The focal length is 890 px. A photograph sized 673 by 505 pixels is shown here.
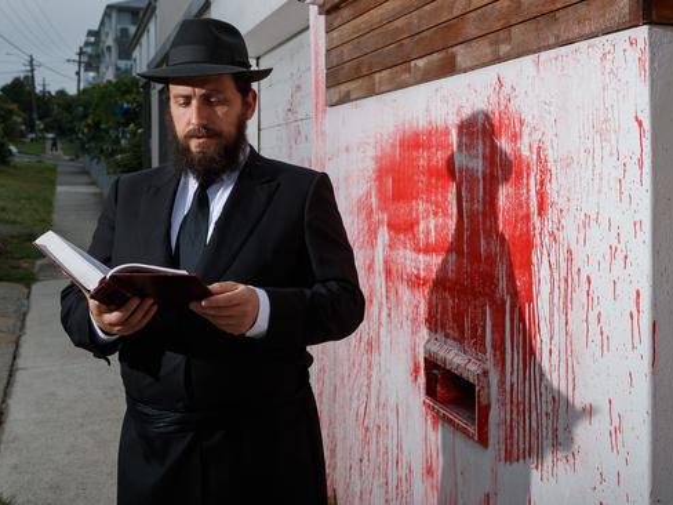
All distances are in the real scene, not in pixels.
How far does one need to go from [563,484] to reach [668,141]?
0.93 meters

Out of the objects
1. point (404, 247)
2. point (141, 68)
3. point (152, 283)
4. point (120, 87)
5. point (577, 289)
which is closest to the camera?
point (152, 283)

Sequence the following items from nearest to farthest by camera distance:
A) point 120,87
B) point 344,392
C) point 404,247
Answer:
point 404,247 < point 344,392 < point 120,87

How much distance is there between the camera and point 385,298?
3573mm

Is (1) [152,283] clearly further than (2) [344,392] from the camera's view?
No

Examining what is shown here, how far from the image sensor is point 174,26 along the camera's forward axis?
13692 mm

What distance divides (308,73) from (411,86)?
204 centimetres

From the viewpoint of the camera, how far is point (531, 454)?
244 cm

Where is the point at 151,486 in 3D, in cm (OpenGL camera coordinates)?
(-48, -61, -233)

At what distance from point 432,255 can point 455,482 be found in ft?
2.48

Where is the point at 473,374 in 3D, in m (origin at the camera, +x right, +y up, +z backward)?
(0.42, -0.37, -2.70)

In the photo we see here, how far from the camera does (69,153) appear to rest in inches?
2275

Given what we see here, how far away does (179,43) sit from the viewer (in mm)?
2452

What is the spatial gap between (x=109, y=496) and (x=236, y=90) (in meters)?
2.85

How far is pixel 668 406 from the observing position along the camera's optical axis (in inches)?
75.7

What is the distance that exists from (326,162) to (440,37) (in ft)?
4.96

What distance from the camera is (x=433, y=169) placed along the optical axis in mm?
3020

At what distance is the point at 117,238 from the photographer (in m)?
2.50

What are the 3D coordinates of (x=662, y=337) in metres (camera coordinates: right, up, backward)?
(0.70, -0.18, -1.92)

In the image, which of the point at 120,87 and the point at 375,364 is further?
the point at 120,87

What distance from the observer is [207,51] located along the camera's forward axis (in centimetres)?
240

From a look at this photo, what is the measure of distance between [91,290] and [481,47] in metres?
1.38

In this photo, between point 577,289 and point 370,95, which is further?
point 370,95
